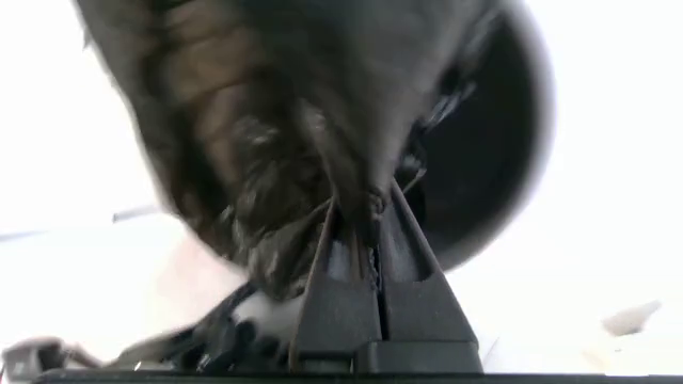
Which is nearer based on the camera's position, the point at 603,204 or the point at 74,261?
the point at 603,204

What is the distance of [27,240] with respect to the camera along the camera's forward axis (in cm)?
103.6

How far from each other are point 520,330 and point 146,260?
83.0cm

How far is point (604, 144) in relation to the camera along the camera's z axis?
450 mm

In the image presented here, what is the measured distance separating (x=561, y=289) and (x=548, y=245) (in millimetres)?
63

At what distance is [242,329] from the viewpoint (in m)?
0.427

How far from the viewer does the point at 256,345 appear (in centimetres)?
44.2

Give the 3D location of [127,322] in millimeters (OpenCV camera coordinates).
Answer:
(-546, 337, 880)

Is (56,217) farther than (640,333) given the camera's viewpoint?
Yes

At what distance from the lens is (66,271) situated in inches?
38.71

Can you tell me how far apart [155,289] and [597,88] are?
0.966 metres

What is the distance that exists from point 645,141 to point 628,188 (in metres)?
0.063

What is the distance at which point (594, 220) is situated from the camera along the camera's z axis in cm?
45.8

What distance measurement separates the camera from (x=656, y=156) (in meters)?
0.429

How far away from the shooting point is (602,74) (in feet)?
1.479

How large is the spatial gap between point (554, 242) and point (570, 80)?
224 millimetres

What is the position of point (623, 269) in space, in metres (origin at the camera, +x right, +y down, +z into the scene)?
(0.376, 0.101, 0.446)

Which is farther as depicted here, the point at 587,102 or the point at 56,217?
the point at 56,217

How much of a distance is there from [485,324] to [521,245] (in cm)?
13.3

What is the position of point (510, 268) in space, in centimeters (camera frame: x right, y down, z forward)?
(25.3, 11.2, 50.3)

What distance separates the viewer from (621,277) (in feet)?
1.466
